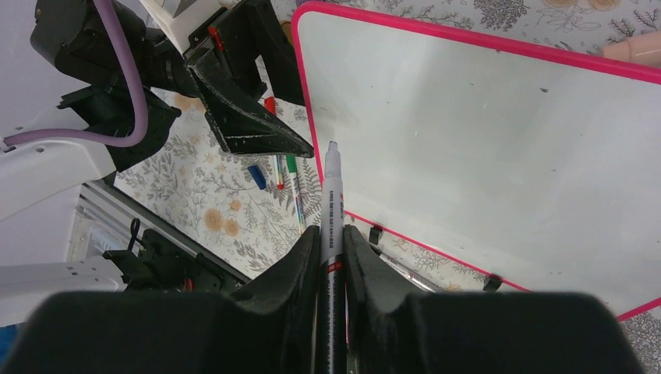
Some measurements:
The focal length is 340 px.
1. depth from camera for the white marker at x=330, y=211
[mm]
About 130 mm from the camera.
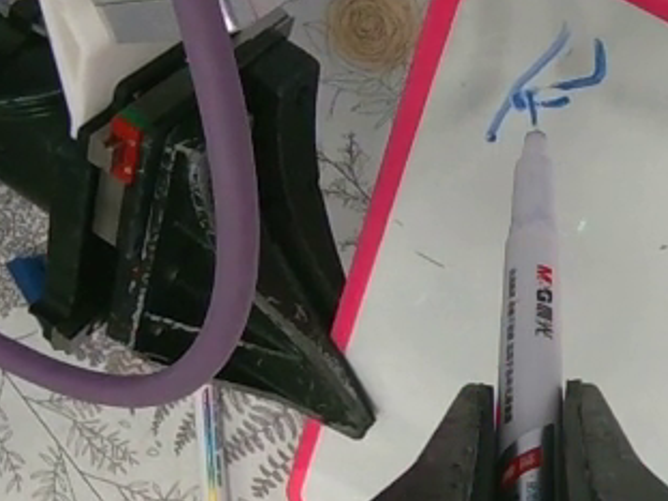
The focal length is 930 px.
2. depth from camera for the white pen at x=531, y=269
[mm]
About 152 mm from the camera.
